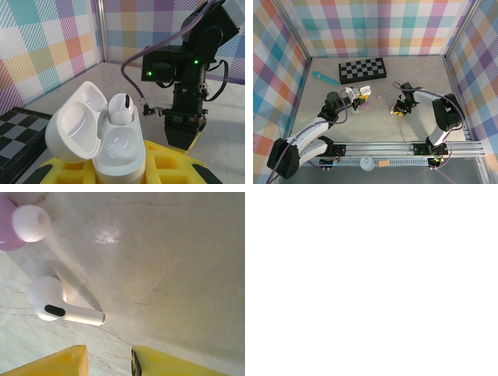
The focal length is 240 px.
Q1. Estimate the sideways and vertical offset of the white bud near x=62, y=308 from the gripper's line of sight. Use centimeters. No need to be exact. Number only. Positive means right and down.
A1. (-2, -2)

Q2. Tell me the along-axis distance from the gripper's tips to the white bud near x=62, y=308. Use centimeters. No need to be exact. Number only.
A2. 1

